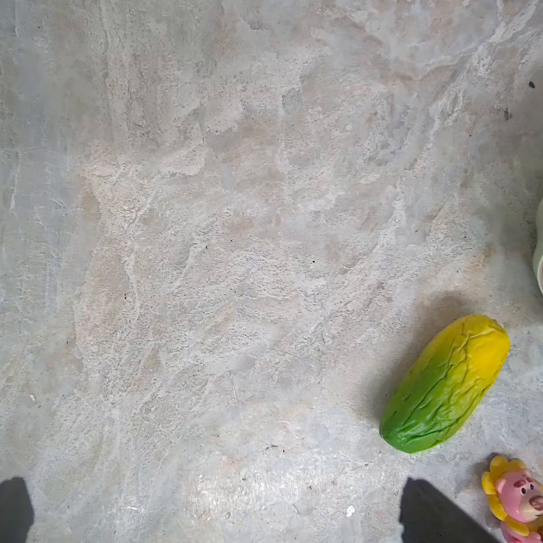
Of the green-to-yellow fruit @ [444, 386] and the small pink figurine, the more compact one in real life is the small pink figurine.
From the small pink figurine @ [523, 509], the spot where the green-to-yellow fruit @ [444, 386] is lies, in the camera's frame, 0.075 m to the left, 0.098 m up and 0.019 m back.
